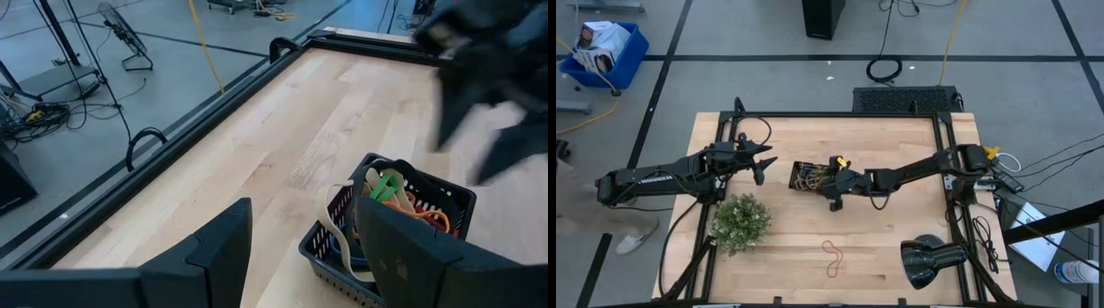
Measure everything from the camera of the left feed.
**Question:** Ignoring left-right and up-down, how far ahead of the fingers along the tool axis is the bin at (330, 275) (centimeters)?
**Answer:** 8.7 centimeters.

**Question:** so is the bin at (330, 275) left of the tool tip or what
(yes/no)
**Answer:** No.

